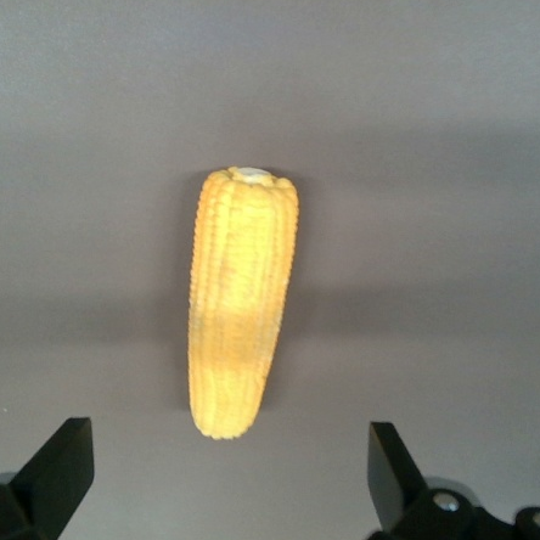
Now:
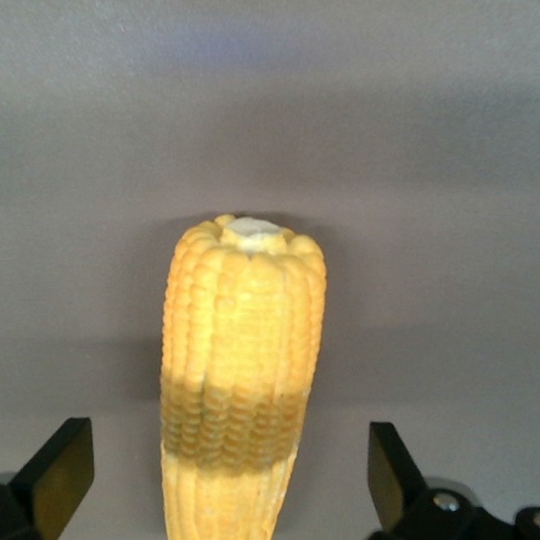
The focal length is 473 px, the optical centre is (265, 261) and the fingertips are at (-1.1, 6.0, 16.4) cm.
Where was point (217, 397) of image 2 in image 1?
[229, 275]
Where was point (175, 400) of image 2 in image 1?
[202, 282]
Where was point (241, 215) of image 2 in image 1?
[245, 166]
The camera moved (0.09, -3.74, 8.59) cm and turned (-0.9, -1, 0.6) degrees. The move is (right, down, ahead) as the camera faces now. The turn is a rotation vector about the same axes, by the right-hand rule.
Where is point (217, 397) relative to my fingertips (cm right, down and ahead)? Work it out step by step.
In image 1: (229, 275)
Lens distortion: small
Without the rotation = (229, 275) rotated by (0.9, 1, -0.6) degrees = (237, 268)
Disparity in y = 268 - 397 = -129 px
Pixels from centre = 268 - 261 = 7 px
Depth = (focal length × move down - pixels from centre × move ahead) / disparity = (473 × (-3.74) - 7 × 8.59) / (-129) = (-1769.02 - 60.13) / (-129) = -1829.15 / (-129) = 14.2 cm
Right of the camera = (x - centre x) × depth / focal length = (217 - 265) × 14.2 / 473 = -1.4 cm
Down from the camera = (y - centre y) × depth / focal length = (397 - 261) × 14.2 / 473 = 4.1 cm
From the fingertips = (right, down, depth) - fingertips = (-1.4, 4.1, 14.2) - (-1.1, 6.0, 16.4) = (-0.3, -1.9, -2.2) cm
If I closed now, would that point be between the fingertips? no
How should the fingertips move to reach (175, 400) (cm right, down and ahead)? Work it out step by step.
In image 1: (202, 282)
Lens distortion: small
Without the rotation = (202, 282) rotated by (0.9, 1, -0.6) degrees = (211, 275)
Disparity in y = 275 - 400 = -125 px
Pixels from centre = 275 - 261 = 14 px
Depth = (focal length × move down - pixels from centre × move ahead) / disparity = (473 × (-3.74) - 14 × 8.59) / (-125) = (-1769.02 - 120.26) / (-125) = -1889.28 / (-125) = 15.1 cm
Right of the camera = (x - centre x) × depth / focal length = (175 - 265) × 15.1 / 473 = -2.9 cm
Down from the camera = (y - centre y) × depth / focal length = (400 - 261) × 15.1 / 473 = 4.4 cm
From the fingertips = (right, down, depth) - fingertips = (-2.9, 4.4, 15.1) - (-1.1, 6.0, 16.4) = (-1.8, -1.6, -1.3) cm
If I closed now, would that point be between the fingertips? maybe
